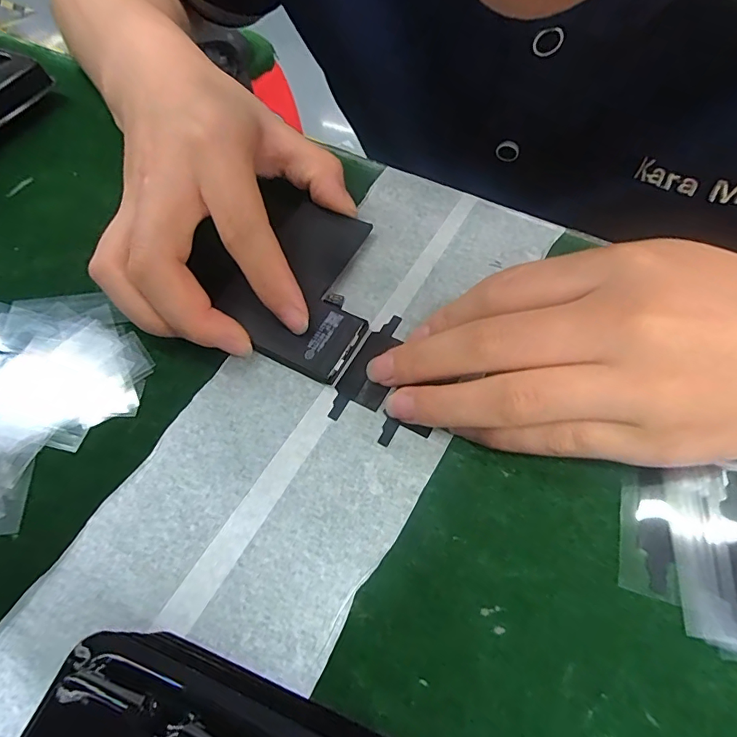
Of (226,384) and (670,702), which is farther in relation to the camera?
(226,384)

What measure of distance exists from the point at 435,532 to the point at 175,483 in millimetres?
90

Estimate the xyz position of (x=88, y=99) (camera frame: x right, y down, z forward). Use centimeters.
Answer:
(-16.7, -16.0, 27.0)

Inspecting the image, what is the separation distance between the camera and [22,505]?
155 mm

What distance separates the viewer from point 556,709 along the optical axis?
123 mm

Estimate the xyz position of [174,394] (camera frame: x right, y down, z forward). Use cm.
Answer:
(-7.5, 1.0, 17.4)

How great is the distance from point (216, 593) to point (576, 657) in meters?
0.107

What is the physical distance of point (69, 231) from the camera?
0.220 m

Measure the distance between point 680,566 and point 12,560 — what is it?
0.687 ft

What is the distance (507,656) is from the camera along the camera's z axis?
128 millimetres

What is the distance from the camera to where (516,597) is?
0.446 ft

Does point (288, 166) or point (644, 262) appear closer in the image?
point (644, 262)

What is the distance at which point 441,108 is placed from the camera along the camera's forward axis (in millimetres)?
231

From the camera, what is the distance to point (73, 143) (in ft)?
0.854

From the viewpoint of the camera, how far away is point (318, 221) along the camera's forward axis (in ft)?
0.700

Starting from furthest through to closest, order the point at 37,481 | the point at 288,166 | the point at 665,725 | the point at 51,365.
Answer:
the point at 288,166 > the point at 51,365 > the point at 37,481 > the point at 665,725

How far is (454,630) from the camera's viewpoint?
133mm

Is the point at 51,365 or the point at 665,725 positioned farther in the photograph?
the point at 51,365

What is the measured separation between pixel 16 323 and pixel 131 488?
0.096 meters

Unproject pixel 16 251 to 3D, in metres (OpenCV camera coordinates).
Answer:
(-0.165, -0.055, 0.213)

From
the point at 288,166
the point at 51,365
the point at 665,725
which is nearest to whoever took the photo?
the point at 665,725

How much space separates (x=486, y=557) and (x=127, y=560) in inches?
4.50
